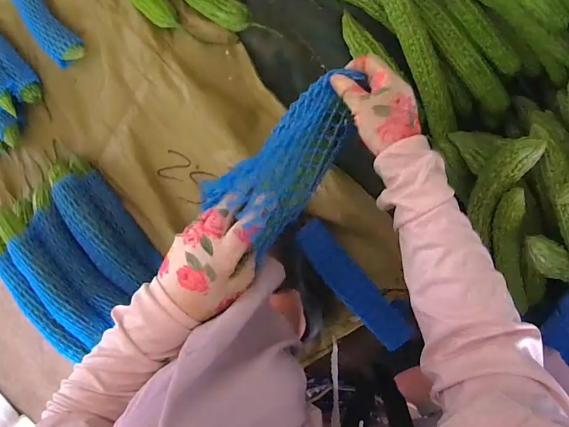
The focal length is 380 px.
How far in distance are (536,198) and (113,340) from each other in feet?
1.731

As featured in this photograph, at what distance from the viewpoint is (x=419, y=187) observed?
1.066 ft

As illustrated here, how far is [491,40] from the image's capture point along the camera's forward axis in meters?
0.417

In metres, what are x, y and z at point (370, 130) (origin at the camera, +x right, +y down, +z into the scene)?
(0.085, -0.079, 0.355)

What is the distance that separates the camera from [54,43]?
0.489 m

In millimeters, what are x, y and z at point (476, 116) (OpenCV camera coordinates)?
(297, -137, 510)

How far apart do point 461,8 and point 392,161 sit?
0.269 meters

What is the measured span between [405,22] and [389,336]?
0.446 meters

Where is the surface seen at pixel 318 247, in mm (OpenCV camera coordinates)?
(50, 50, 550)

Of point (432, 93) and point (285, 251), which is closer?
point (432, 93)

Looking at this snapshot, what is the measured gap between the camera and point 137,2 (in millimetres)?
478

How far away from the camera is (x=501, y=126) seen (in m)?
0.523

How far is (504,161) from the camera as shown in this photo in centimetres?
36.5

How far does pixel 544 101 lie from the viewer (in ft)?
1.550

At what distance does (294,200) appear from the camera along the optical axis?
1.190 feet

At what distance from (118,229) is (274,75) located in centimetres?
35.0

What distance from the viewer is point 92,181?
22.16 inches

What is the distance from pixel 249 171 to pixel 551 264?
0.377 meters

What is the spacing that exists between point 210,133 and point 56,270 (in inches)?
12.74
